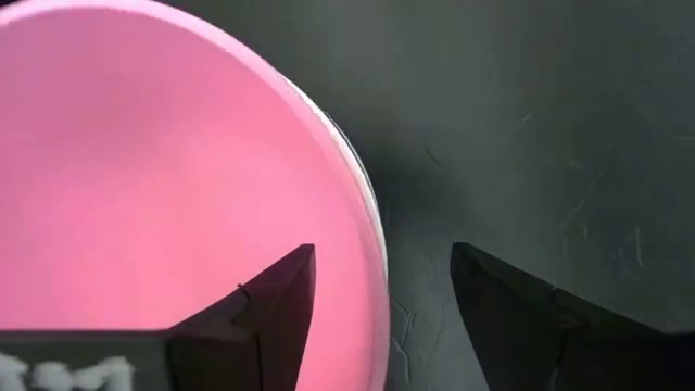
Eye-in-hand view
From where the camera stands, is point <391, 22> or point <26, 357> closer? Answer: Point <26, 357>
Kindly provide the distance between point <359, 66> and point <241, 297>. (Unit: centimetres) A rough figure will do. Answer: Roughly 17 centimetres
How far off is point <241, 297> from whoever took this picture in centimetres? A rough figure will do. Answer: Roughly 7 centimetres
